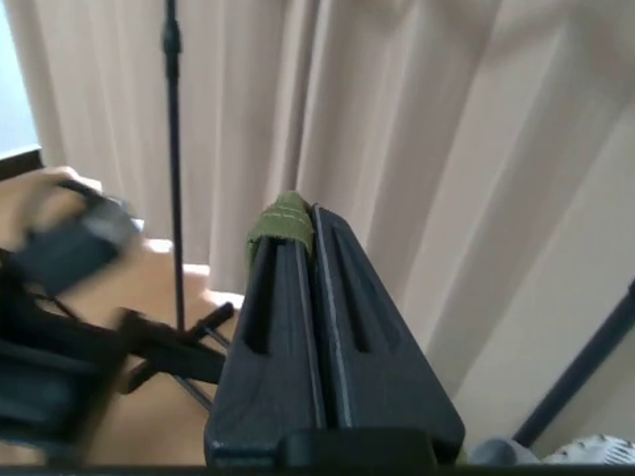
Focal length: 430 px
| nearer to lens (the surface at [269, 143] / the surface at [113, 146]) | the surface at [269, 143] |
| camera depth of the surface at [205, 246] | 1.348m |
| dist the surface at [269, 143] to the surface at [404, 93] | 0.400m |
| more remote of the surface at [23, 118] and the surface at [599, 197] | the surface at [23, 118] |
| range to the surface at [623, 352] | 0.706m |
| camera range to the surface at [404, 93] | 0.705m |
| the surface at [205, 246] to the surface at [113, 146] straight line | 0.515m |
